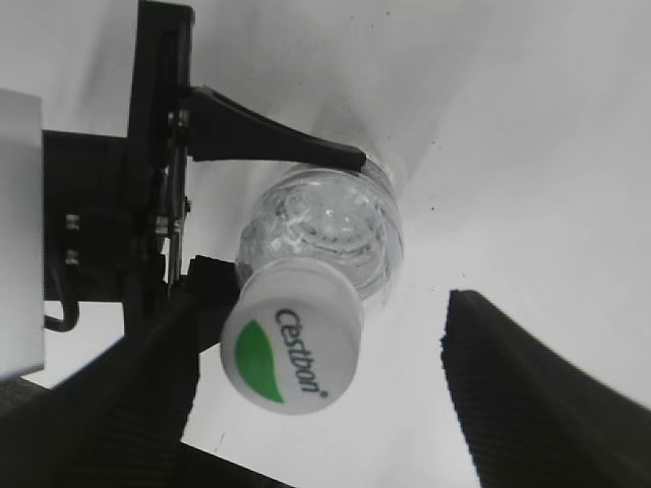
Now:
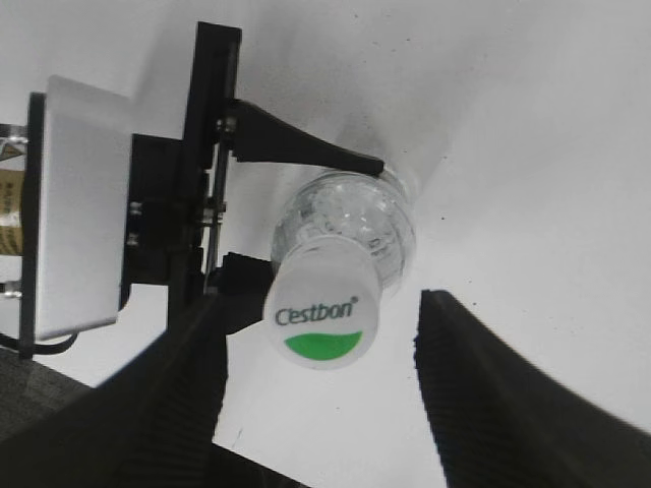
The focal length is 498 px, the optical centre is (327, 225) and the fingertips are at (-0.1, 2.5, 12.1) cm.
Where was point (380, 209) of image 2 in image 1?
[363, 208]
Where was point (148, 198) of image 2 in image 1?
[86, 209]
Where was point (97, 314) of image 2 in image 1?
[22, 359]
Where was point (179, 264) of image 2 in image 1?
[132, 280]
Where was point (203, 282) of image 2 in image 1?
[166, 292]
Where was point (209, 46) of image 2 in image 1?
[152, 29]
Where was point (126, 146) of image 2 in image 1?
[36, 155]
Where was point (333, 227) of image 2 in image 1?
[310, 228]
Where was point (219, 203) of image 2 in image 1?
[175, 209]
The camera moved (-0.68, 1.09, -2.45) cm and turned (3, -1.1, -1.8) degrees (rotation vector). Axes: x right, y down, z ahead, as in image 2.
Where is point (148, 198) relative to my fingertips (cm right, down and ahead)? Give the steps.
In image 1: (86, 209)
Lens distortion: small
Corrected for the turn = (86, 209) rotated by (-3, 1.1, 1.8) degrees = (98, 228)
Disparity in x = 98 − 148 = -50 px
Pixels from centre = 98 − 327 = -229 px
Depth = (focal length × move right − pixels from centre × move ahead) / disparity = (498 × (-0.68) − (-229) × (-2.45)) / (-50) = (-338.64 − 561.05) / (-50) = -899.69 / (-50) = 18.0 cm
Right of the camera = (x − centre x) × depth / focal length = (148 − 327) × 18.0 / 498 = -6.5 cm
Down from the camera = (y − centre y) × depth / focal length = (198 − 225) × 18.0 / 498 = -1.0 cm
From the fingertips = (right, down, depth) − fingertips = (-6.5, -1.0, 18.0) − (-0.1, 2.5, 12.1) = (-6.4, -3.5, 5.9) cm
Between the fingers? no
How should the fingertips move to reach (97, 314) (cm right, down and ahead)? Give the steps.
In image 1: (22, 359)
Lens distortion: small
Corrected for the turn = (22, 359) rotated by (-3, 1.1, 1.8) degrees = (26, 376)
Disparity in x = 26 − 97 = -71 px
Pixels from centre = 26 − 327 = -301 px
Depth = (focal length × move right − pixels from centre × move ahead) / disparity = (498 × (-0.68) − (-301) × (-2.45)) / (-71) = (-338.64 − 737.45) / (-71) = -1076.09 / (-71) = 15.2 cm
Right of the camera = (x − centre x) × depth / focal length = (97 − 327) × 15.2 / 498 = -7.0 cm
Down from the camera = (y − centre y) × depth / focal length = (314 − 225) × 15.2 / 498 = 2.7 cm
From the fingertips = (right, down, depth) − fingertips = (-7.0, 2.7, 15.2) − (-0.1, 2.5, 12.1) = (-6.9, 0.2, 3.1) cm
Between the fingers? no
